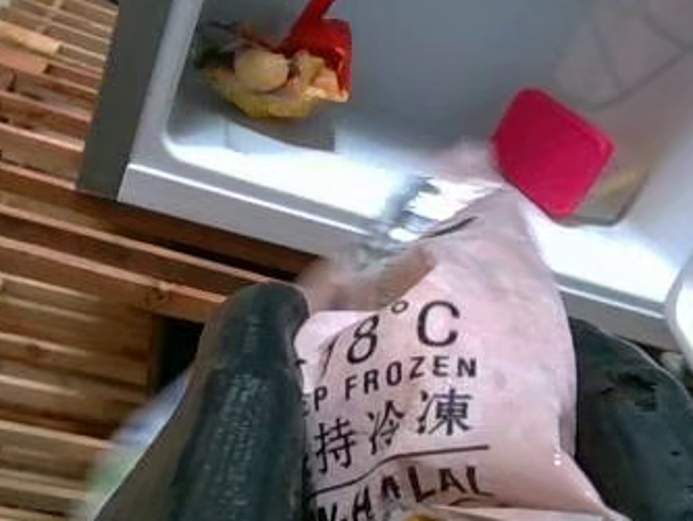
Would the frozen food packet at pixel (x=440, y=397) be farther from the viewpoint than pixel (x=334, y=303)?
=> no
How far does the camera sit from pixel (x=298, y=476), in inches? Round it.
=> around 3 inches
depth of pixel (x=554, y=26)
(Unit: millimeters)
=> around 624 millimeters
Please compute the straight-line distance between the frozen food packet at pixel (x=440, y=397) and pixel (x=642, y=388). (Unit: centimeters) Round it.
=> around 2 centimeters
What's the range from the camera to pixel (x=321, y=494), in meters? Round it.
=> around 0.07 meters
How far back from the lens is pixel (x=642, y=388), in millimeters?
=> around 71 millimeters
